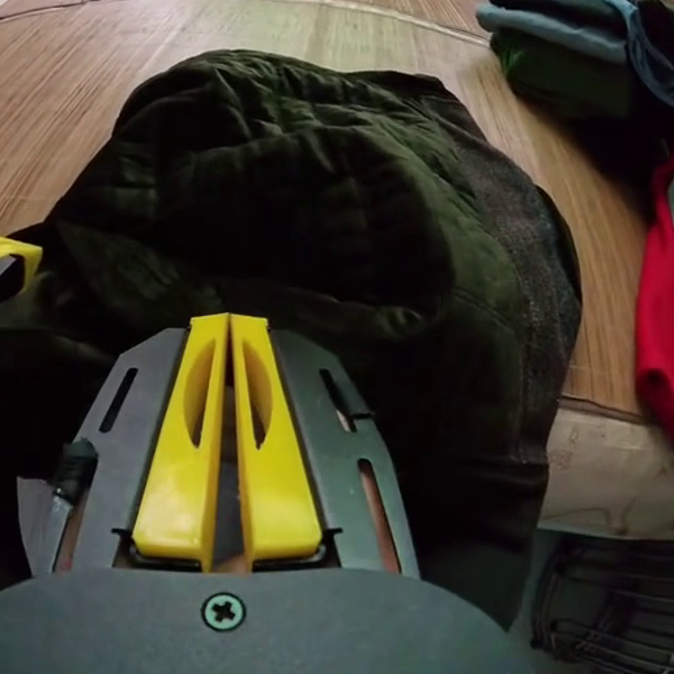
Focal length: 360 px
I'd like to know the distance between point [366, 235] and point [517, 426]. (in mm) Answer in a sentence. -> In the real scene, point [366, 235] and point [517, 426] are separated by 168 mm, point to point.
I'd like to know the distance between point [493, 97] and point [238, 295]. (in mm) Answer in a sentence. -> In the real scene, point [493, 97] and point [238, 295] are separated by 514 mm, point to point.
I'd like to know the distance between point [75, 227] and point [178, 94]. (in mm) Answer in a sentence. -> In the real scene, point [75, 227] and point [178, 94] are separated by 158 mm, point to point.
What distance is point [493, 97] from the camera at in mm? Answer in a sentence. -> From the lens, point [493, 97] is about 466 mm away.
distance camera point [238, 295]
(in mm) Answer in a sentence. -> The camera is separated from point [238, 295] by 214 mm.
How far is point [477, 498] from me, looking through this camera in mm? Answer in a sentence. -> Judging by eye, point [477, 498] is 227 mm from the camera.
